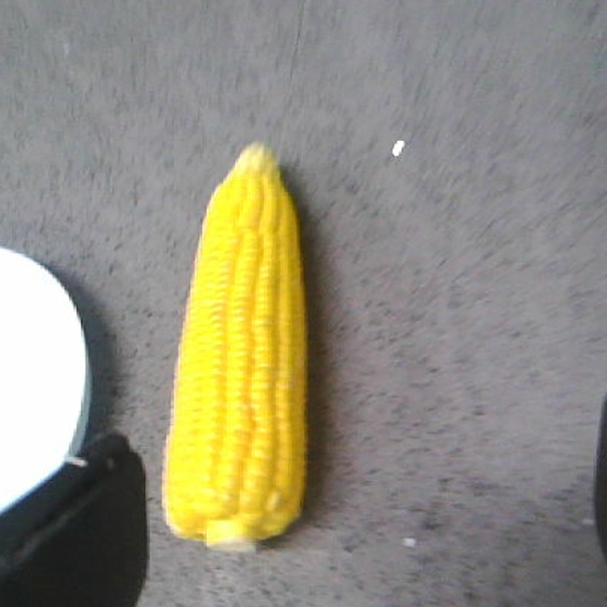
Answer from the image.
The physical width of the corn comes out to 1.9 in.
